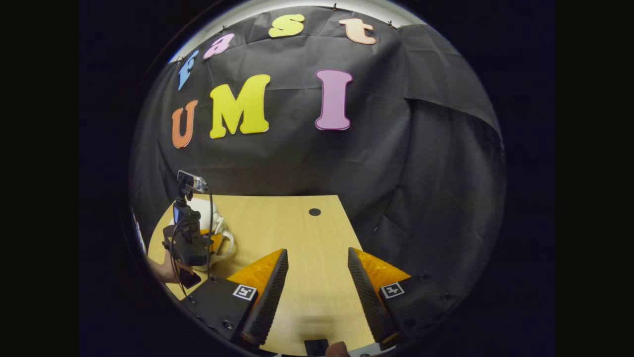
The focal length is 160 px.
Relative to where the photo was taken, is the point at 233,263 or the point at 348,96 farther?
the point at 348,96

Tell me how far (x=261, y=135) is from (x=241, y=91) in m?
0.289

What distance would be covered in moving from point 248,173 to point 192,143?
40.3 cm

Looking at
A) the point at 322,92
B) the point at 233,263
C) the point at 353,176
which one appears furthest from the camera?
the point at 353,176

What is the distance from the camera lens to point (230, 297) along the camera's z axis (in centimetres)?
6.4

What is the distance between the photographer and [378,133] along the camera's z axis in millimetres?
767

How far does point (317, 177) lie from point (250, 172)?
0.358 meters

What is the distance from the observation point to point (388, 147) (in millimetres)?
807

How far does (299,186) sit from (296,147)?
24.4cm

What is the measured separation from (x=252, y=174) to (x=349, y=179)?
53.3 centimetres

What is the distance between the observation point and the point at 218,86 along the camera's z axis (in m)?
0.544

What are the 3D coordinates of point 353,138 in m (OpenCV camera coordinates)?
(0.202, -0.322, 0.770)

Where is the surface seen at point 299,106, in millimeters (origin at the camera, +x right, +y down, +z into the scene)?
(-67, -461, 661)

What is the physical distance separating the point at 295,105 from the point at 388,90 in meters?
0.511

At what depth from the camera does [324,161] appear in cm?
82.2

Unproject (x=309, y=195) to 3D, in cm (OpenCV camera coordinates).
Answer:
(-2.5, 1.0, 92.6)

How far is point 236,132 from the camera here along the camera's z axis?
0.697m

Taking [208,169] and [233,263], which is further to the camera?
[208,169]

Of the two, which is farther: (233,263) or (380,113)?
(380,113)

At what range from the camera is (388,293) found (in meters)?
0.069

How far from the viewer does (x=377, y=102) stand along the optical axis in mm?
678

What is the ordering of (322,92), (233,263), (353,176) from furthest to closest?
1. (353,176)
2. (322,92)
3. (233,263)

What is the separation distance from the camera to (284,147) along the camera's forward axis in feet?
2.499
